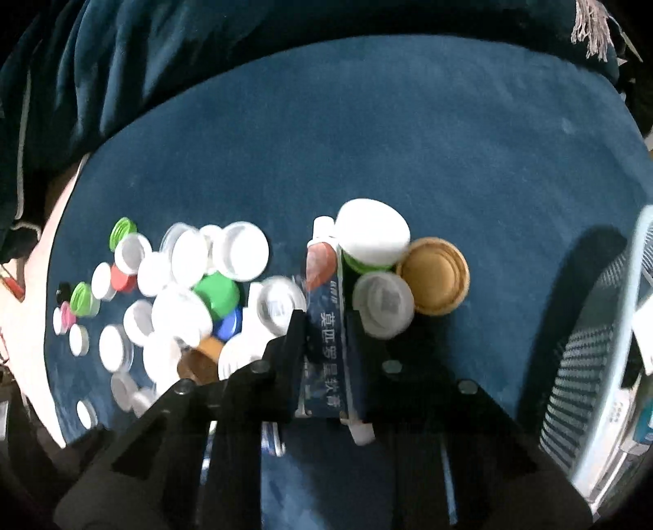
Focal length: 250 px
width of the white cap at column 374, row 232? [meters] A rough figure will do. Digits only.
0.04
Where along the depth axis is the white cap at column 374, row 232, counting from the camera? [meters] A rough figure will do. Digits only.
0.13
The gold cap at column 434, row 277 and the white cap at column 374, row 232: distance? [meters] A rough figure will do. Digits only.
0.04
